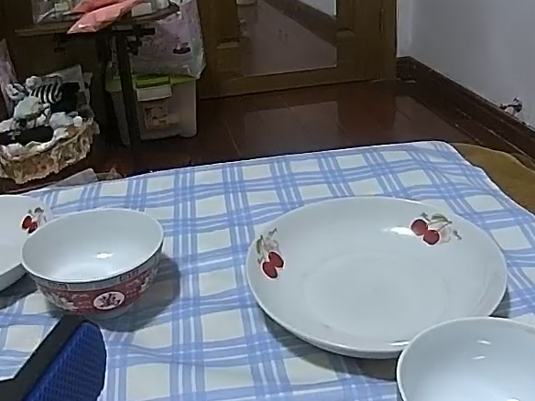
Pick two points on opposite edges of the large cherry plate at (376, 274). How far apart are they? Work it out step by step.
Actual size ≈ 18.5 cm
Edge pixels: (247, 277), (507, 277)
Size in the image = 507 - 247 = 260 px
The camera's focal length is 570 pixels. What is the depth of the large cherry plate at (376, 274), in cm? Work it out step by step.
Depth = focal length * actual size / size in the image = 570 * 18.5 / 260 = 40.6 cm
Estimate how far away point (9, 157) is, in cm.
125.3
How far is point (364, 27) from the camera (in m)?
2.26
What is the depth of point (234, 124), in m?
1.93
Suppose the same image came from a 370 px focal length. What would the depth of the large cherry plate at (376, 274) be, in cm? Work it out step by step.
Depth = focal length * actual size / size in the image = 370 * 18.5 / 260 = 26.3 cm
